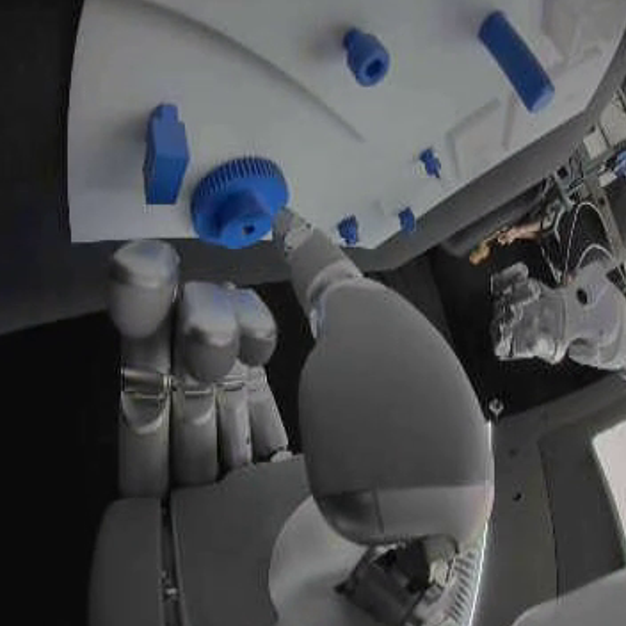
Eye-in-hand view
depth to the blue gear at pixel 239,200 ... 11 centimeters.
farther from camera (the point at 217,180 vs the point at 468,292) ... The point at 468,292.
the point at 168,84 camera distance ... 6 centimeters.
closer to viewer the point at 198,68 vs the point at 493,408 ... The point at 198,68.
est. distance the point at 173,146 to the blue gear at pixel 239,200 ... 5 centimeters.
